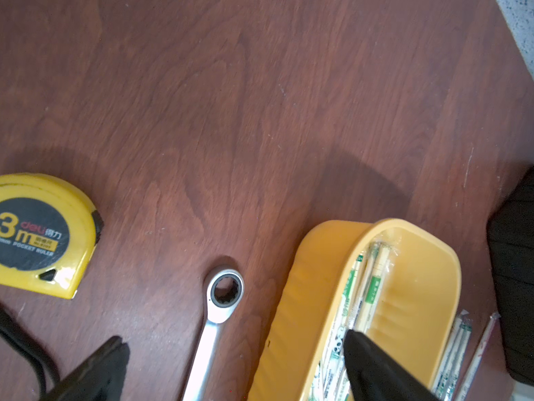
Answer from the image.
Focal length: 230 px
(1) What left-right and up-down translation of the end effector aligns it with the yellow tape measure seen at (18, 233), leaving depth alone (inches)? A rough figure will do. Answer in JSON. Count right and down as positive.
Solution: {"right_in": -4, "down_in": -1}
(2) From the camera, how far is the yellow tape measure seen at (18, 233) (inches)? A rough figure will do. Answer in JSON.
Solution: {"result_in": 4}
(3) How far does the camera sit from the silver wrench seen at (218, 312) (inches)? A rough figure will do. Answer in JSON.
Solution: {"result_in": 7}
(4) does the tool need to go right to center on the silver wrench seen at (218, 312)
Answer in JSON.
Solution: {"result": false}
